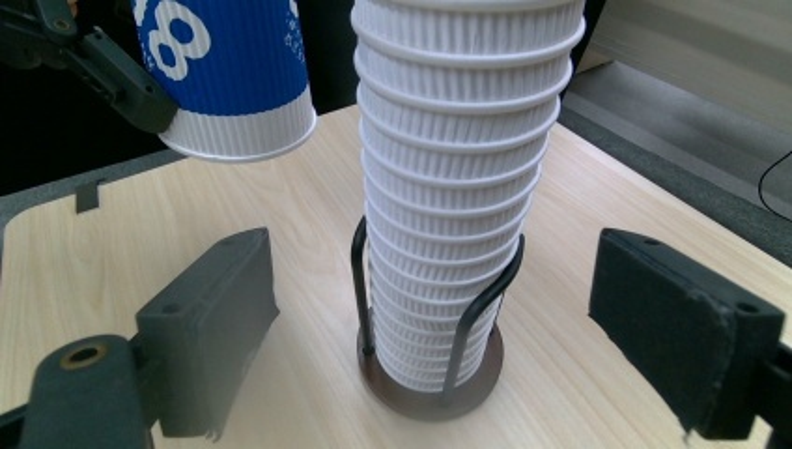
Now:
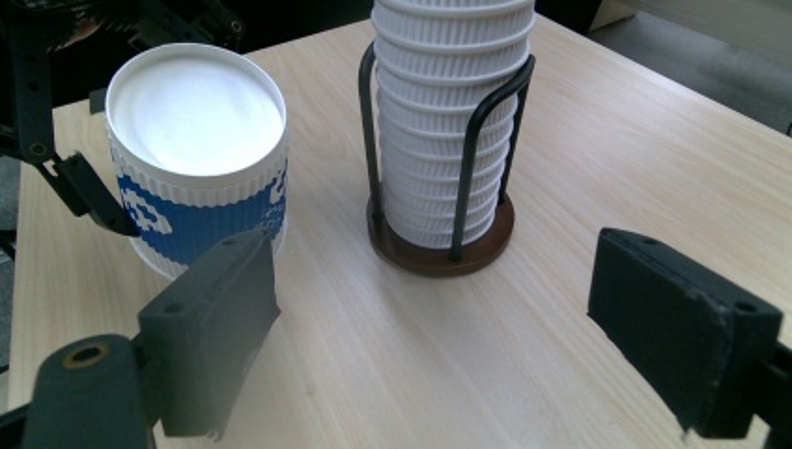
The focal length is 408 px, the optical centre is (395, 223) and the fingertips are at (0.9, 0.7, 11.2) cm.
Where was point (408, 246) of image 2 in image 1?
[398, 387]
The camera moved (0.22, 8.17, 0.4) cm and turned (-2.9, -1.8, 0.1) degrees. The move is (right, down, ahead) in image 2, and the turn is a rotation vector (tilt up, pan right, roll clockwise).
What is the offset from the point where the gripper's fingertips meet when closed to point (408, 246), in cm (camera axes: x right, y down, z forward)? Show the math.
In image 1: (398, 387)
Lens distortion: small
Corrected for the turn = (398, 387) rotated by (2.9, 1.8, -0.1) degrees = (411, 364)
Shift in y = 364 - 246 = 118 px
Pixels from centre = 364 - 223 = 141 px
Depth = (focal length * move down - pixels from centre * move ahead) / shift = (408 * 8.17 - 141 * 0.4) / 118 = (3333.36 - 56.4) / 118 = 3276.96 / 118 = 27.8 cm
Right of the camera = (x - centre x) * depth / focal length = (408 - 395) * 27.8 / 408 = 0.9 cm
Down from the camera = (y - centre y) * depth / focal length = (246 - 223) * 27.8 / 408 = 1.6 cm
Offset = (right, down, depth) - fingertips = (0.9, 1.6, 27.8) - (0.9, 0.7, 11.2) = (0.0, 0.9, 16.6) cm
Would closing now pinch that exact spot? no
